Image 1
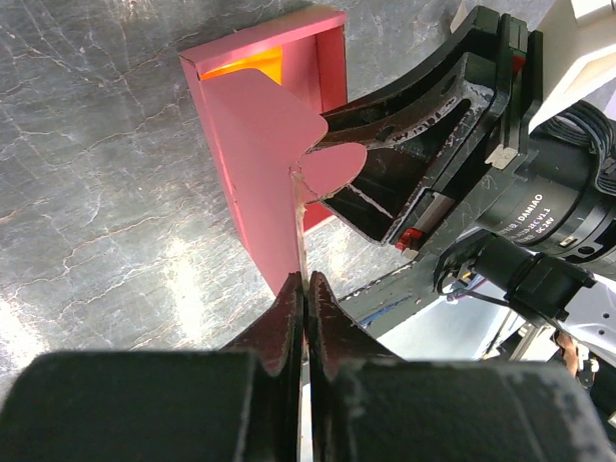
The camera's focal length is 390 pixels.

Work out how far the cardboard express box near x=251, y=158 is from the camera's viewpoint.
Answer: 0.151 m
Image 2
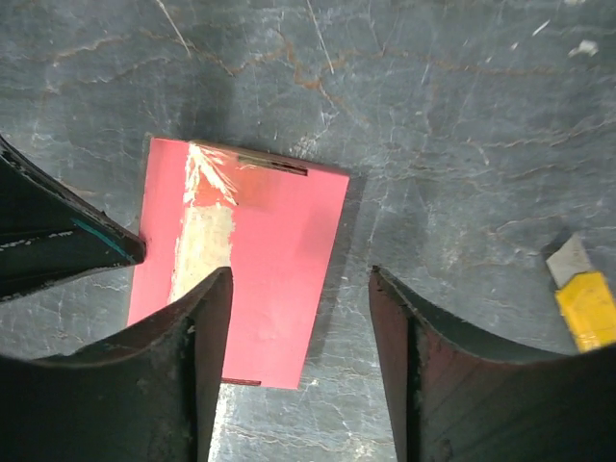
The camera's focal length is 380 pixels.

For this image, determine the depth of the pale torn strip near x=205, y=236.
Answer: 0.184 m
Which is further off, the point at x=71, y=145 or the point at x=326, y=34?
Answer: The point at x=71, y=145
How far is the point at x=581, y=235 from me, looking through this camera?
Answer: 0.190 m
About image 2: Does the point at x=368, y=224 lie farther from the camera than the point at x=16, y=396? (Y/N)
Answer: Y
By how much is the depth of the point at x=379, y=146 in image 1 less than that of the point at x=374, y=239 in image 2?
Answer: 0.055 m
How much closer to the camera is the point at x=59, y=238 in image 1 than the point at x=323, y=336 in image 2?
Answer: 0.044 m
